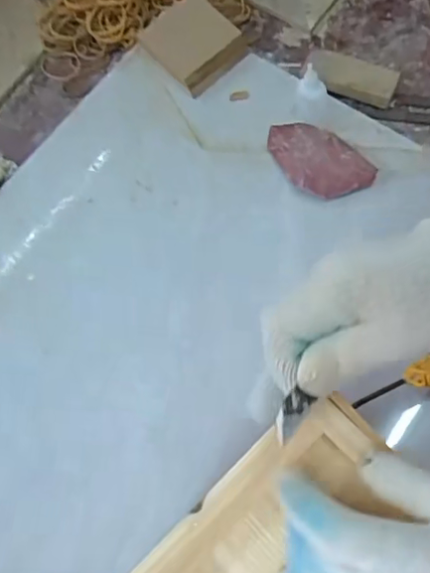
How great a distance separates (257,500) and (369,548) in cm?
9.0

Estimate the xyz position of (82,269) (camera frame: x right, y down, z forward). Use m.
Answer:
(-0.145, -0.016, 0.670)

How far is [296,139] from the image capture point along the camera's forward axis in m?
0.66

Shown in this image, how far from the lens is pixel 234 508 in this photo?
0.33 metres

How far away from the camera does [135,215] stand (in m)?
0.69

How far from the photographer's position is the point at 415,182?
2.083 feet

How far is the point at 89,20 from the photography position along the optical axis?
803 mm

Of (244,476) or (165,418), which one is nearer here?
(244,476)

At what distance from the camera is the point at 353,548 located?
9.88 inches

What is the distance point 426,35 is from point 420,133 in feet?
0.49

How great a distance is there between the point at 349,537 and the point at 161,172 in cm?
52.7

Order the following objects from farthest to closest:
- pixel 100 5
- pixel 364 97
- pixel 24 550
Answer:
pixel 100 5, pixel 364 97, pixel 24 550

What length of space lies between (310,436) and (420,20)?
0.63 meters

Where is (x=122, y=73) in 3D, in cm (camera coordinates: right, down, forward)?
(-11.2, -27.0, 76.6)

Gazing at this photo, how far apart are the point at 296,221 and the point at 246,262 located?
75mm

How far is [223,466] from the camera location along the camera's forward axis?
22.18 inches

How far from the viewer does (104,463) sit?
587 millimetres

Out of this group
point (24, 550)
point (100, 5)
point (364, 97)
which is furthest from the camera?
point (100, 5)

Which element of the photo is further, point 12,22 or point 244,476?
point 12,22

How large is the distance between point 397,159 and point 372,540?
1.647 feet

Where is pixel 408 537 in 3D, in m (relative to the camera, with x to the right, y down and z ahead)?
(0.093, 0.120, 0.249)

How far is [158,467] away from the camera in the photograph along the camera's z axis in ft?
1.90

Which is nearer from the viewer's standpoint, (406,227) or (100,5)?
(406,227)
